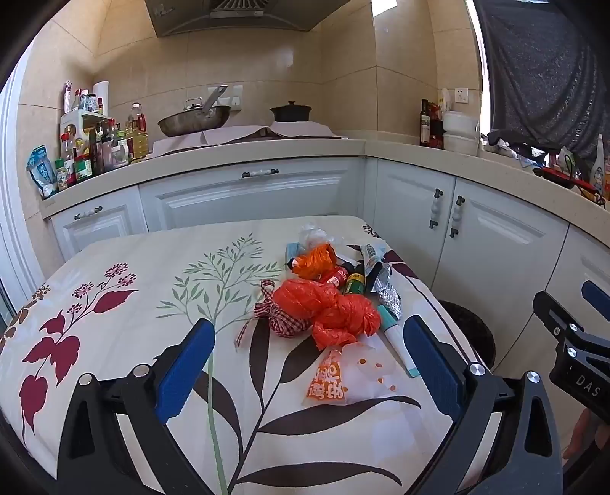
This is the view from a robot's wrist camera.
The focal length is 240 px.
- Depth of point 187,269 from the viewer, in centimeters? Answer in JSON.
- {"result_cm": 33.2}
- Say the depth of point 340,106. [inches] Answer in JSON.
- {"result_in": 41.0}
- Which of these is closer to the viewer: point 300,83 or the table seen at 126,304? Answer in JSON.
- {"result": "table seen at 126,304"}
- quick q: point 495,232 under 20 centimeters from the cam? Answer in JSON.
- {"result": false}
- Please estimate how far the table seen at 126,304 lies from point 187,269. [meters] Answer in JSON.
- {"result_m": 0.115}
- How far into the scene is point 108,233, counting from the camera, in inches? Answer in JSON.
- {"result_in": 21.1}
